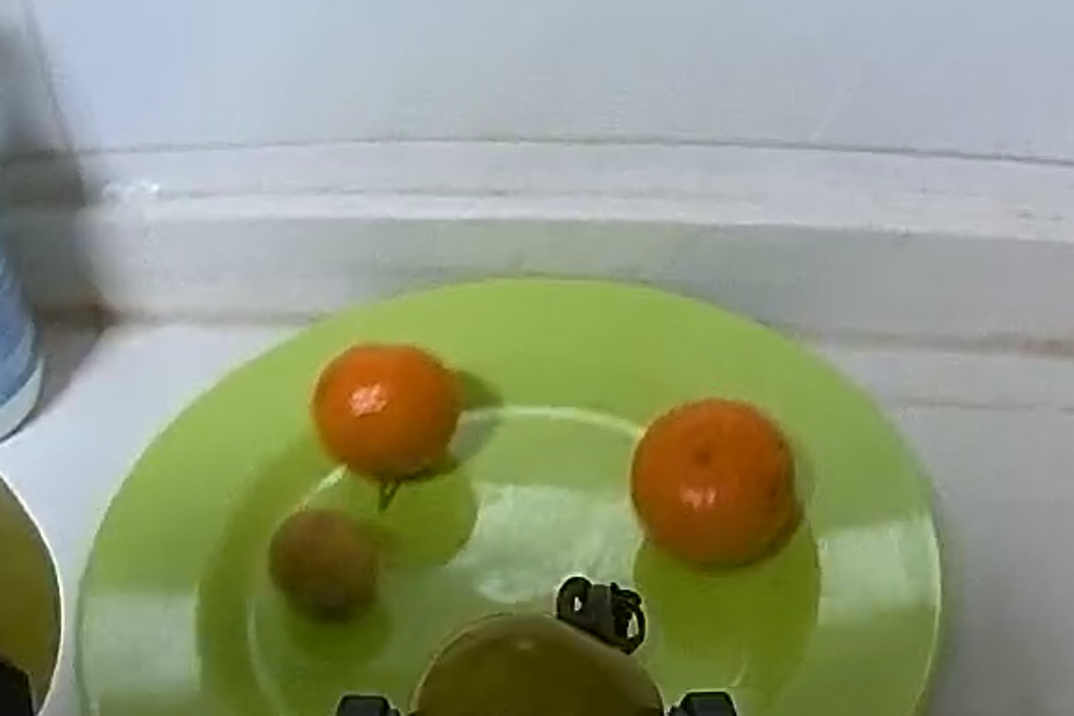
Edge to edge, the round orange at (386, 403) spans four centimetres.
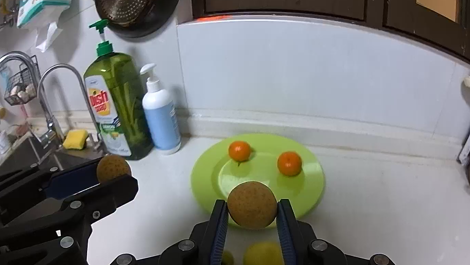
Edge to edge, the brown fruit at (251, 202) spans three centimetres.
